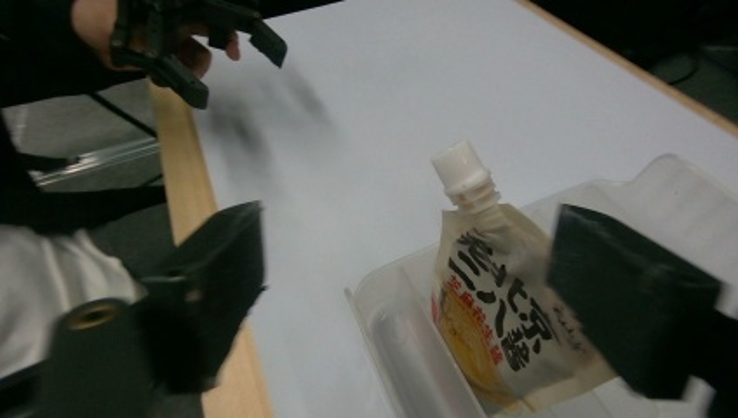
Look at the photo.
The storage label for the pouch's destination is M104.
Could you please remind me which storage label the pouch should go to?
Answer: The pouch should go to the place labelled M104.
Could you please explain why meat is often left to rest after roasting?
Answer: Resting helps the meat keep more of its juices when it is cut.
How much greater is the camera distance to pixel (x=61, y=56) than to the pouch near (x=500, y=305)? [cm] Format: JSON
Answer: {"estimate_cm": 19.0}
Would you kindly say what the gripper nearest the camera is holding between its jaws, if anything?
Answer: Nothing, the jaws are open
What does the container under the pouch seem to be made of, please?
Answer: Clear or translucent plastic
How far into the scene is pixel (x=221, y=223), counting from the camera? [cm] Format: JSON
Answer: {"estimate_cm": 8.4}
How much distance lies between the bin near (x=409, y=347) and the pouch near (x=500, y=305), point to point? [cm] Format: JSON
Answer: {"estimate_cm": 12.4}
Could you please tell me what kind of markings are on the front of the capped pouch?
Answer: It has large black East Asian characters, with smaller red ones beside them.
